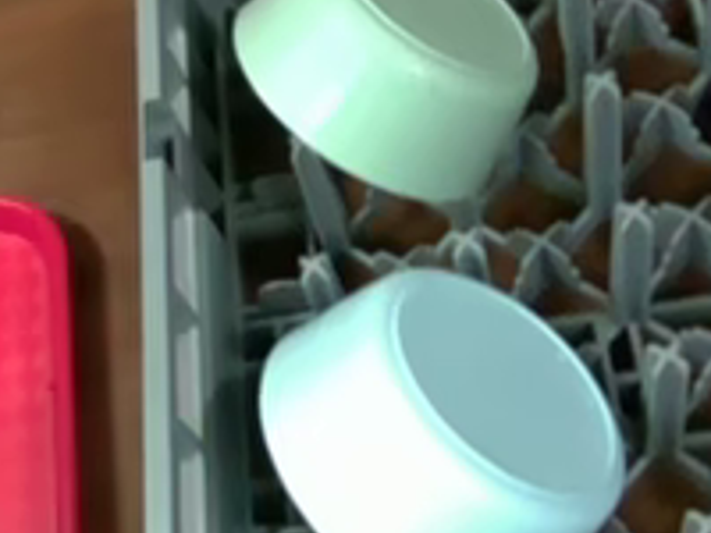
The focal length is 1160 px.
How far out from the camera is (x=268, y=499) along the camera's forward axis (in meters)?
0.464

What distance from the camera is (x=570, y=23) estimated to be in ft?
1.580

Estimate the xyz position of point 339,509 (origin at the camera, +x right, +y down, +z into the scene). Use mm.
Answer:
(-6, 73, 355)

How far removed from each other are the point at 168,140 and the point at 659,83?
0.207 m

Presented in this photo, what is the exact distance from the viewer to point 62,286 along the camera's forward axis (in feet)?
1.713

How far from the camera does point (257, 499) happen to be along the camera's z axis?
465 millimetres

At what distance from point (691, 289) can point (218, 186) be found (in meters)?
0.195

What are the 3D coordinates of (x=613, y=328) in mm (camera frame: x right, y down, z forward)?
(92, 24, 474)

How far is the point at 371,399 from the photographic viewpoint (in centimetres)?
35.4

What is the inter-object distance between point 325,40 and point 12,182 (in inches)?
8.95

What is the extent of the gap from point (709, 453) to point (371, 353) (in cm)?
15.3

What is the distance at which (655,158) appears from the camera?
51.2cm

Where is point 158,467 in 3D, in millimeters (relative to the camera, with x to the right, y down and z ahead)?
(-66, 68, 384)

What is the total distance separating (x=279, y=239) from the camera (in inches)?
20.71

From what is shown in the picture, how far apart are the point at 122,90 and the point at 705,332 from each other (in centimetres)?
29.7

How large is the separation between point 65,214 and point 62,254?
39mm

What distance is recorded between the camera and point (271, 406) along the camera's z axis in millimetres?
375

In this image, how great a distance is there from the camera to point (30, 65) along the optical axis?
2.014 feet
